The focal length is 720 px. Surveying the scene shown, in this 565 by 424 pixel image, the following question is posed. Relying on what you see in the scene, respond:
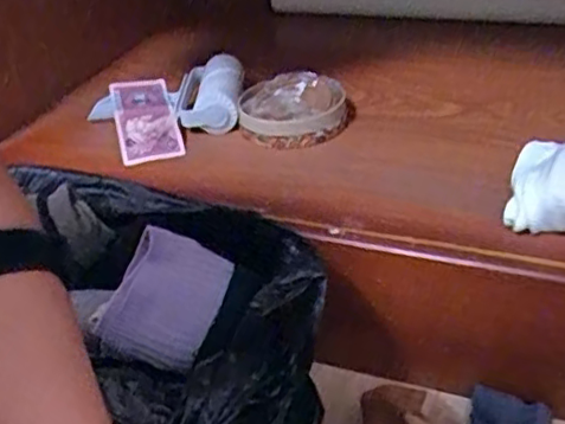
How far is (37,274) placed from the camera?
304 mm

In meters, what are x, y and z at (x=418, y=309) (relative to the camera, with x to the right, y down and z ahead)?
(0.104, 0.074, 0.552)

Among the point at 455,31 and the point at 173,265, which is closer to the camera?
the point at 173,265

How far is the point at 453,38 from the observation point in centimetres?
83.5

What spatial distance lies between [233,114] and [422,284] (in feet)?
0.801

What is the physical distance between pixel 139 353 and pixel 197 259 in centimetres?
7.3

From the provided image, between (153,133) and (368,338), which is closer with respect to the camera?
(368,338)

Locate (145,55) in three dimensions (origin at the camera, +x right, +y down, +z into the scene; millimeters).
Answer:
(-151, -172, 790)

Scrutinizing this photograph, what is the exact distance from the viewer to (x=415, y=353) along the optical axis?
22.59 inches

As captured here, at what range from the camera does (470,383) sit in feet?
1.847

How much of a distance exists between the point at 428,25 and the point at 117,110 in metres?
0.370

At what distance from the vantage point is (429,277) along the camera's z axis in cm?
53.6

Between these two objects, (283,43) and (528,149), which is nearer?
(528,149)

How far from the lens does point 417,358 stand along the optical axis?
57.4 cm

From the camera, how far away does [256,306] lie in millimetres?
469

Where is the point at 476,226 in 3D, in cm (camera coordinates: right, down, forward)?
(14.7, 1.1, 54.9)

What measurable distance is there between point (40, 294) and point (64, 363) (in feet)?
0.101

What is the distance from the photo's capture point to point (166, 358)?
47.3 centimetres

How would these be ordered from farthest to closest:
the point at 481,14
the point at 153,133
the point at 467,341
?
the point at 481,14 → the point at 153,133 → the point at 467,341

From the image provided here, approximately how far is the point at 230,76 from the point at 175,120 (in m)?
0.071

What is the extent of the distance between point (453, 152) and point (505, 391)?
0.684 feet

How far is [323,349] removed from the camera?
1.995 feet

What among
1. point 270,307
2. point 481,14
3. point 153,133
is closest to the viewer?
point 270,307
